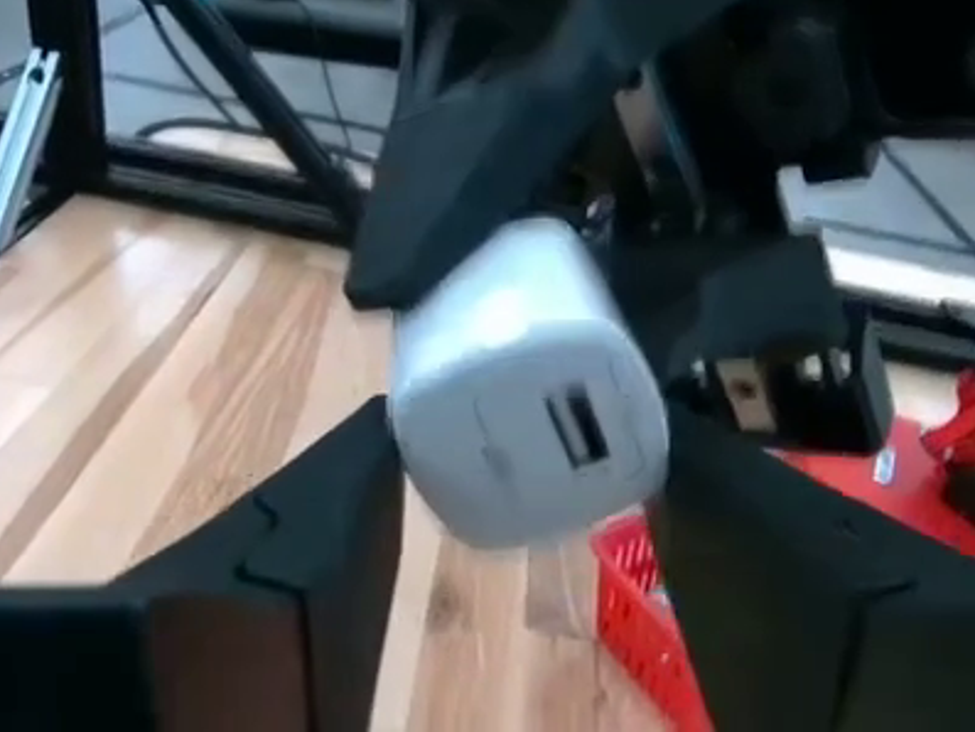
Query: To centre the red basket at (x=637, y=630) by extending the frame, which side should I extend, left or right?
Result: right
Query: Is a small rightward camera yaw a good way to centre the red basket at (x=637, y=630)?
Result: yes
